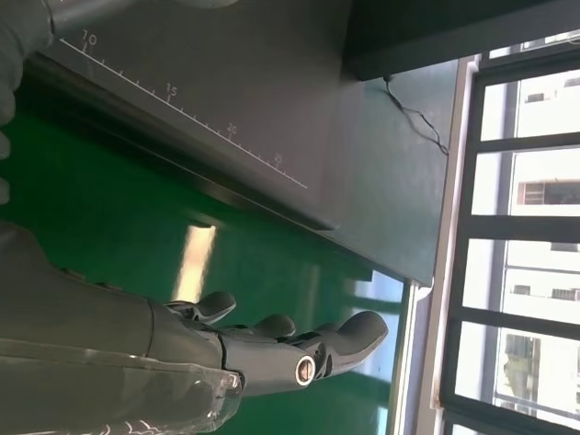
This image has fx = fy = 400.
Between the surface at (179,82) and the surface at (241,95), which is further from where the shot was taken?
a. the surface at (179,82)
b. the surface at (241,95)
b
How far away from the viewer does the surface at (363,406) sit?
a. 24.3 inches
b. 13.0 inches
a
From where this photo was taken, how far away is the surface at (370,405)?
a. 11.4 inches
b. 24.9 inches
b
Which of the surface at (132,61) and the surface at (221,16) is the camera farther from?
a. the surface at (132,61)
b. the surface at (221,16)
b
So how far is the surface at (221,16) from the surface at (370,405)?
a. 53.9 inches
b. 35.6 inches
c. 23.6 inches
c
Say the depth of the surface at (173,58).
a. 15.0 inches
b. 9.0 inches
c. 5.4 inches
d. 24.8 inches
b
In three-dimensional space, how far apart are the surface at (179,82) and the surface at (363,406)?
a. 22.3 inches
b. 37.2 inches
c. 61.9 inches
d. 13.4 inches
a
Distance from the surface at (132,61) to the surface at (241,95)?
a. 3.1 inches
b. 5.8 inches
c. 10.8 inches
d. 1.7 inches
a
